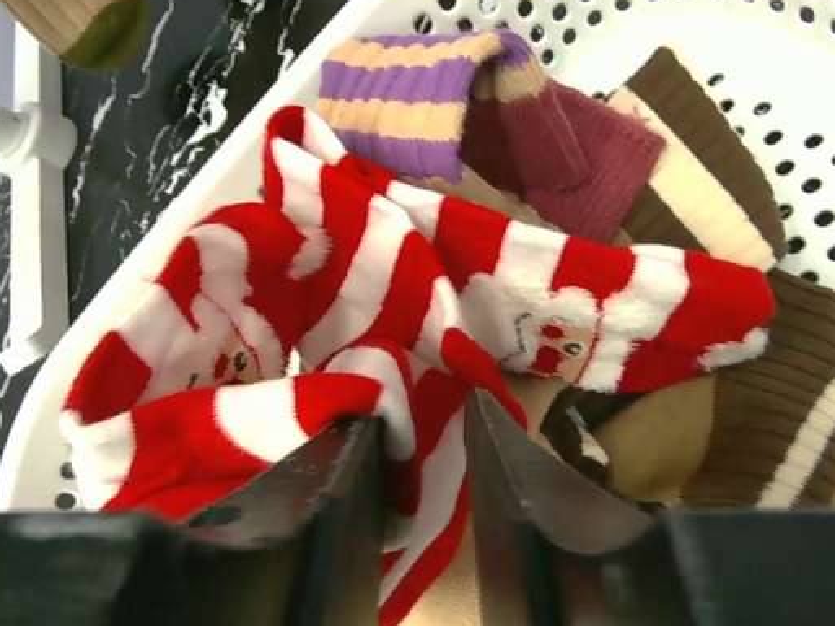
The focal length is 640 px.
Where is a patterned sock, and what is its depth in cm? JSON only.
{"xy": [420, 104], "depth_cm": 17.0}
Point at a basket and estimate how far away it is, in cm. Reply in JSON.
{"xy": [808, 26], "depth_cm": 20.6}
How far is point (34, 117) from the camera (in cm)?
44.3
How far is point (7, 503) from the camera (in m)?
0.233
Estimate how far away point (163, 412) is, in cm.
11.9
